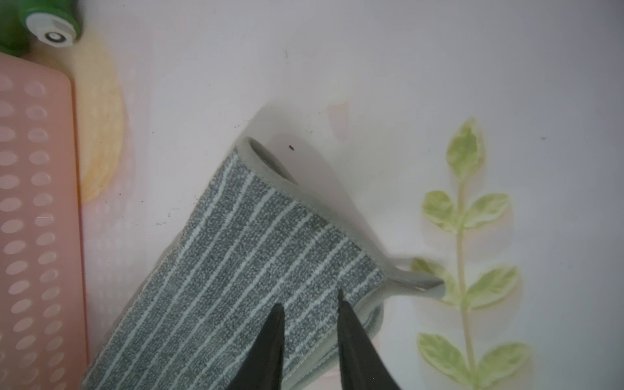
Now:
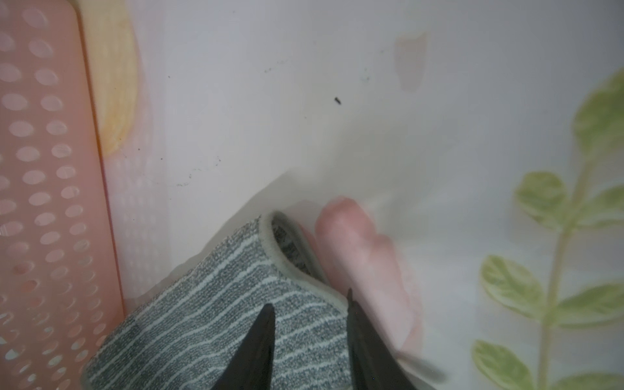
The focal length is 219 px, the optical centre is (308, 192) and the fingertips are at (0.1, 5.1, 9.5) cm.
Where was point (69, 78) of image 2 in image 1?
[58, 135]
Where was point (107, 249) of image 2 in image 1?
[77, 296]
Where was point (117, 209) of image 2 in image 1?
[91, 253]
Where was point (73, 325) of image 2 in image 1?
[31, 385]
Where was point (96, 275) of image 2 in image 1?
[62, 324]
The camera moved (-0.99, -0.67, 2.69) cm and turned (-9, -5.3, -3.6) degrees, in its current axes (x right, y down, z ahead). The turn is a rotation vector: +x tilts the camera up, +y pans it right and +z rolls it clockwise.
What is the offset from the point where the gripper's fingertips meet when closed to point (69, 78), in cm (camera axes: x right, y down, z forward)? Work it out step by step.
Same point in image 1: (58, 135)
Lens distortion: small
With the camera's turn undone = (58, 135) rotated by (9, 5.3, 3.6) degrees = (93, 89)
Parallax in x = 93 - 69 = 24 px
Pixels from centre = 93 - 308 = -215 px
Depth = (focal length * move right - pixels from centre * move ahead) / parallax = (219 * (-0.99) - (-215) * 2.69) / 24 = (-216.81 - (-578.35)) / 24 = 361.54 / 24 = 15.1 cm
Right of the camera: about -16.6 cm
Down from the camera: about -7.3 cm
Offset = (right, down, depth) - fingertips = (-16.6, -7.3, 15.1) - (0.1, 5.1, 9.5) = (-16.7, -12.4, 5.6) cm
Would the fingertips close on that exact spot? no
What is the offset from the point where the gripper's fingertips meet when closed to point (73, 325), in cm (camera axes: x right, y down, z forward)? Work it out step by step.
Same point in image 1: (31, 385)
Lens distortion: small, but non-square pixels can throw off triangulation
Depth: about 19.1 cm
Right of the camera: about -20.6 cm
Down from the camera: about 10.9 cm
Offset = (right, down, depth) - fingertips = (-20.6, 10.9, 19.1) - (0.1, 5.1, 9.5) = (-20.7, 5.8, 9.6) cm
Would the fingertips close on that exact spot? no
